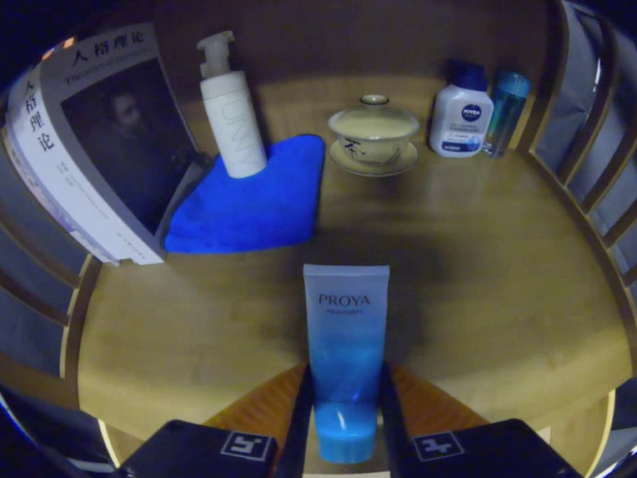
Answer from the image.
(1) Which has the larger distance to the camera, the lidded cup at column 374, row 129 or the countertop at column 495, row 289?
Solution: The lidded cup is farther.
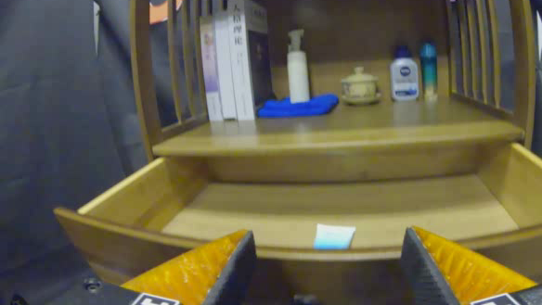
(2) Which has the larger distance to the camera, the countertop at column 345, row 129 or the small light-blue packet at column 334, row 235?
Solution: The countertop is farther.
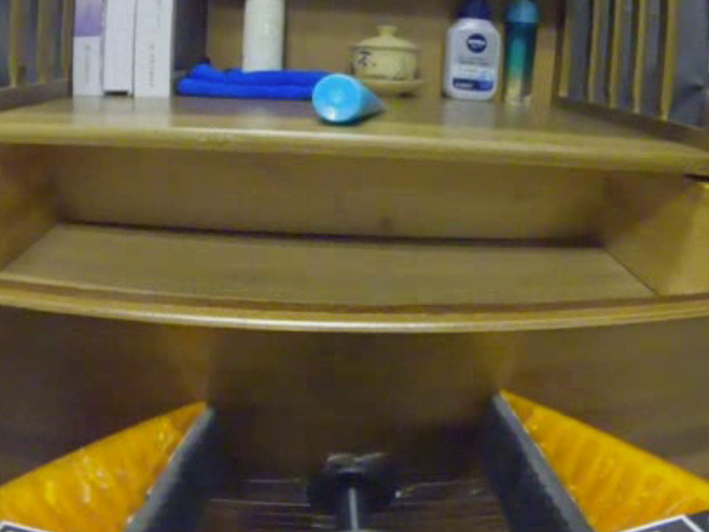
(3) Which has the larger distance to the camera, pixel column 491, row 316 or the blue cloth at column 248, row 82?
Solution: The blue cloth at column 248, row 82 is farther.
